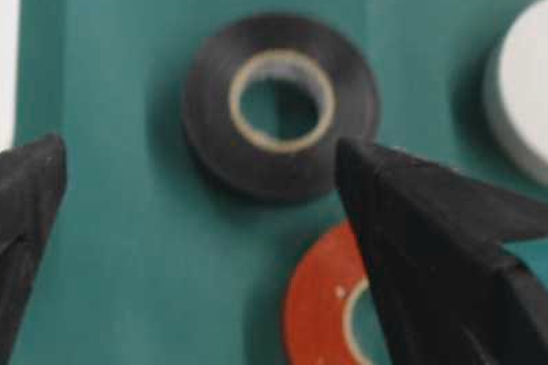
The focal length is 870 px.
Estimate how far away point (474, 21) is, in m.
0.337
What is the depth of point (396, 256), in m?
0.137
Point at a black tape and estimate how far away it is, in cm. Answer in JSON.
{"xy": [301, 175], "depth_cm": 29.6}
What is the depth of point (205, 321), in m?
0.297
